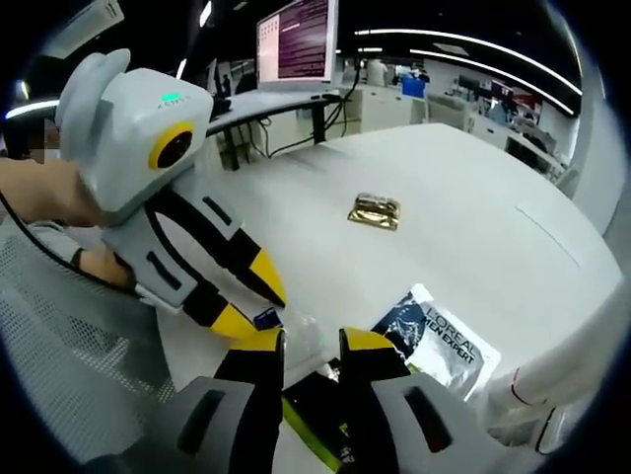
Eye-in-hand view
Measure the straight-line distance from pixel (x=432, y=124) to the blue sachet located at (x=266, y=318).
Answer: ~974mm
Determine whether pixel (x=407, y=148) is located at a distance greater than 900mm from the camera.
Answer: No
Is the blue sachet located at (x=266, y=318) at less than 80mm from the camera?
Answer: No
what depth is the gold sachet located at (x=375, y=210) at
Answer: ~266mm
please estimate depth for pixel (x=352, y=117)
Answer: ~3114mm
Identify the one closer to the camera: pixel (x=383, y=291) or pixel (x=363, y=334).
Answer: Pixel (x=363, y=334)
Depth reading at pixel (x=371, y=69)?
Answer: ~3075mm
